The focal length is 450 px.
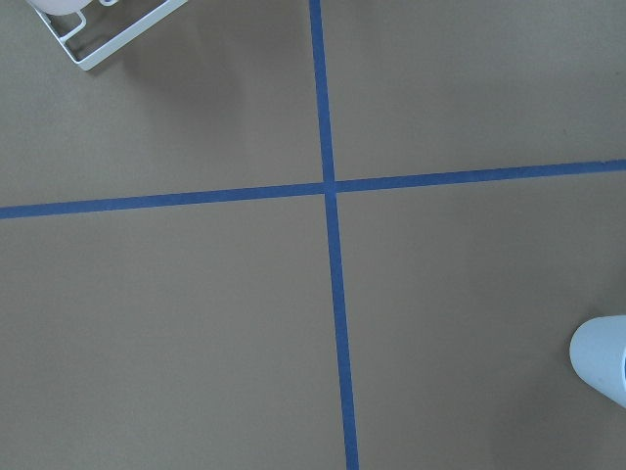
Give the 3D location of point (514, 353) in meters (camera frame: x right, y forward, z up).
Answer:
(0.165, 0.373, -0.095)

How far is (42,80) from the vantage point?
0.393 metres

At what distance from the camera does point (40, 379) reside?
14.66 inches

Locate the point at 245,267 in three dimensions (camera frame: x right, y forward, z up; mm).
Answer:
(-57, 379, -25)

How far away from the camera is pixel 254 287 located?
378 millimetres

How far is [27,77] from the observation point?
0.393 meters

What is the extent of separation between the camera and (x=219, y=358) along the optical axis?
373mm

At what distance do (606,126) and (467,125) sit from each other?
0.120m

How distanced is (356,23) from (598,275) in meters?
0.296

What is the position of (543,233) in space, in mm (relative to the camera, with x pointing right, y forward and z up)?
(193, 381, 3)

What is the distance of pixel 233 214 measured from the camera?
0.383 metres

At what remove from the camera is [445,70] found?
0.393 meters

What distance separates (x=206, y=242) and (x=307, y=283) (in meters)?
0.091

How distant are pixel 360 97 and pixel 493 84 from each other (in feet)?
0.378

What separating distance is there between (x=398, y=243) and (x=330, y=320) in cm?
8.6

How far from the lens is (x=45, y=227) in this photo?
15.06 inches

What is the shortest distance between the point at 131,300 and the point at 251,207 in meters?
0.126

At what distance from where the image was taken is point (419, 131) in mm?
389
